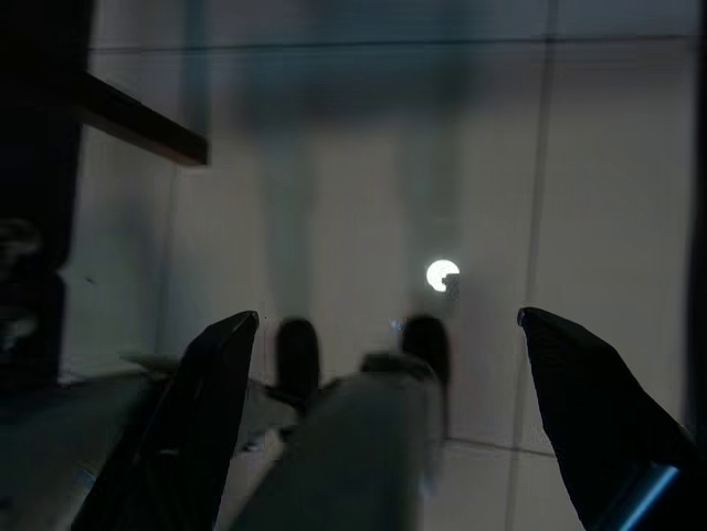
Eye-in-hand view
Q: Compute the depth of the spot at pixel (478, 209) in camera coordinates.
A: 0.615 m
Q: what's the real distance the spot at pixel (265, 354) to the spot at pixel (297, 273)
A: 0.127 m
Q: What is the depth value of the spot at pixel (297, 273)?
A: 0.662 m
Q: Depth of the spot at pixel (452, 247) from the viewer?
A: 0.616 m
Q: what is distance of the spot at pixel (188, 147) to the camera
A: 0.648 m
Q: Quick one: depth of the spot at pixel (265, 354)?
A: 0.654 m
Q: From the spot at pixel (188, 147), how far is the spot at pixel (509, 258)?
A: 0.482 m
